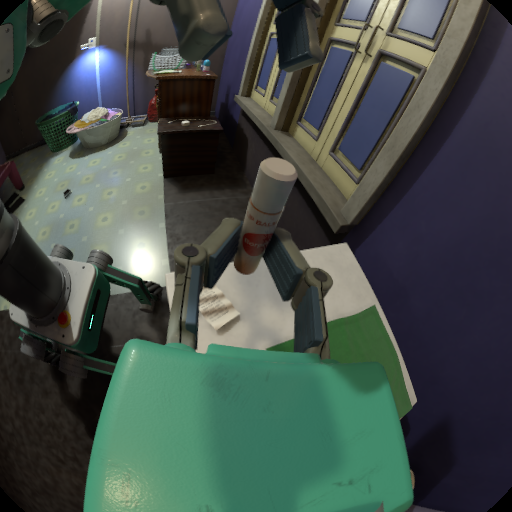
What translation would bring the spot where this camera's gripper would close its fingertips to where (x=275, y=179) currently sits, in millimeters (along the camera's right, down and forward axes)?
(10, -26, -45)

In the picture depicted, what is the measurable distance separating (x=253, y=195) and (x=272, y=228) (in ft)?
0.072

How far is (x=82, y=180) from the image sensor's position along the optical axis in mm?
1090

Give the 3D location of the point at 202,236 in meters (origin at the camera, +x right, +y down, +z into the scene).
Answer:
(-0.281, -0.102, 1.064)

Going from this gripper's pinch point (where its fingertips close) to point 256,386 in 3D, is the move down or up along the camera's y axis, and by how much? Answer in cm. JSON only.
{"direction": "down", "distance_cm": 3.3}

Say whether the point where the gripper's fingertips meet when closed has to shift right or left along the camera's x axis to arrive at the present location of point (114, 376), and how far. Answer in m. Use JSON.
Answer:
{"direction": "left", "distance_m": 0.028}

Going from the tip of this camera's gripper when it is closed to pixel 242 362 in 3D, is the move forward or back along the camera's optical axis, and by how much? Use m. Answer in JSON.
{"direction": "back", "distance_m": 0.085}

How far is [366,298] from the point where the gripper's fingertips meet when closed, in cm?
45.0

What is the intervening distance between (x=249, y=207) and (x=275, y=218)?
14 millimetres

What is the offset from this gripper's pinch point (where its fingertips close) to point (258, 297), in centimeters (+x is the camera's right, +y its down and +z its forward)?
(0.7, 8.7, 27.7)

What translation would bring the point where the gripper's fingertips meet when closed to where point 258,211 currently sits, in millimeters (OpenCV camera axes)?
(3, -16, -28)

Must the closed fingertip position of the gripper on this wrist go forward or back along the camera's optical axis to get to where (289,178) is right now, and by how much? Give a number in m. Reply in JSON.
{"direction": "back", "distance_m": 0.044}

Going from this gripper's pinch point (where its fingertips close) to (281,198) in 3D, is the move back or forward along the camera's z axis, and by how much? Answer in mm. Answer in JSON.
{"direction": "back", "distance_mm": 36}

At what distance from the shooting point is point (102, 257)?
1.728 feet

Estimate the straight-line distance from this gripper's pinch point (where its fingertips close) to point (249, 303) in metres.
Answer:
0.283

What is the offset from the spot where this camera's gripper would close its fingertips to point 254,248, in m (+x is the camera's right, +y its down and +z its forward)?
(0.001, 0.001, -0.005)

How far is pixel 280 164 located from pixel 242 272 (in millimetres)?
84

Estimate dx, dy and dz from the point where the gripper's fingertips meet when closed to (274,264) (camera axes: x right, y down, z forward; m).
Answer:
(0.012, 0.011, -0.007)

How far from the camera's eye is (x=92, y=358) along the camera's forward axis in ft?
1.296

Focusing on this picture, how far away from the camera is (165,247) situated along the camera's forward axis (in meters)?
0.975
